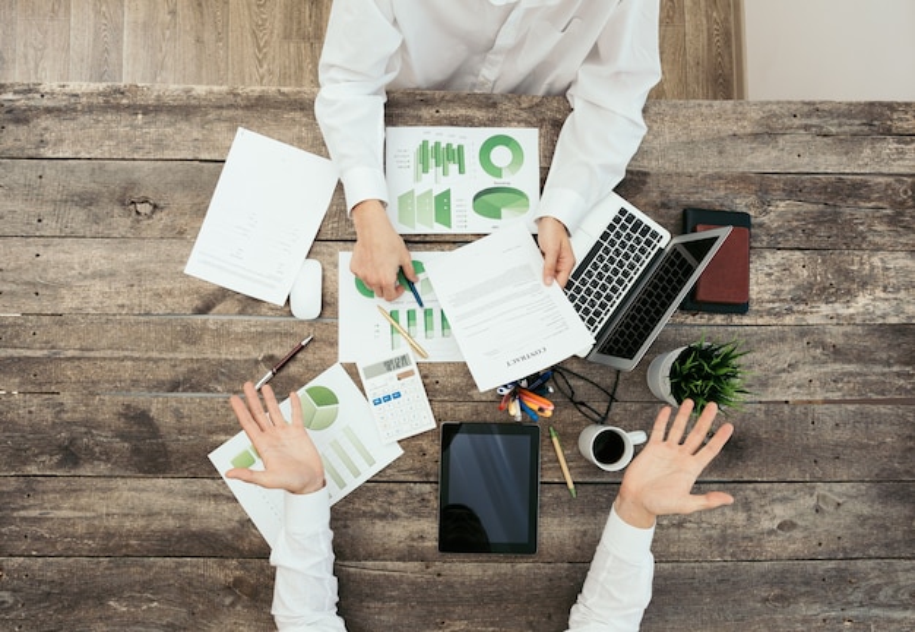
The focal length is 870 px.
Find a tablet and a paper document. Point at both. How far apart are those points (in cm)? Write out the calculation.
Tablet: pixel (488, 487), depth ≈ 162.1 cm
Paper document: pixel (329, 438), depth ≈ 163.2 cm
Gap across the image ≈ 31.3 cm
Depth gap = 163.2 − 162.1 = 1.1 cm
Total distance = √(gap across the image² + depth gap²) = √(31.3² + 1.1²) = 31.3 cm
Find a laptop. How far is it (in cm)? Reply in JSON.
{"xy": [632, 278], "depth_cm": 164.6}
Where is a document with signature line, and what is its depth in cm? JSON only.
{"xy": [506, 307], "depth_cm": 164.1}
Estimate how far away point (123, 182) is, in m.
1.67
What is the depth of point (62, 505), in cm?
161.6
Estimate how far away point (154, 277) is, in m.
1.65
